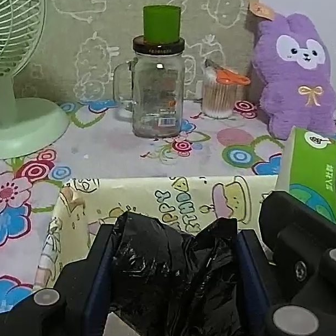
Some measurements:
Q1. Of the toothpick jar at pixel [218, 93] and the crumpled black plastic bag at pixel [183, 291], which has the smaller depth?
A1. the crumpled black plastic bag

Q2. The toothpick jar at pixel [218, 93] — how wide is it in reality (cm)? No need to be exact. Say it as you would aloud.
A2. seven centimetres

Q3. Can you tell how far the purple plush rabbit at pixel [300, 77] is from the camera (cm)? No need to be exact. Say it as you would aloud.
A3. forty-nine centimetres

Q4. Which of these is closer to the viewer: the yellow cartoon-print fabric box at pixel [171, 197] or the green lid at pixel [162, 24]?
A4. the yellow cartoon-print fabric box

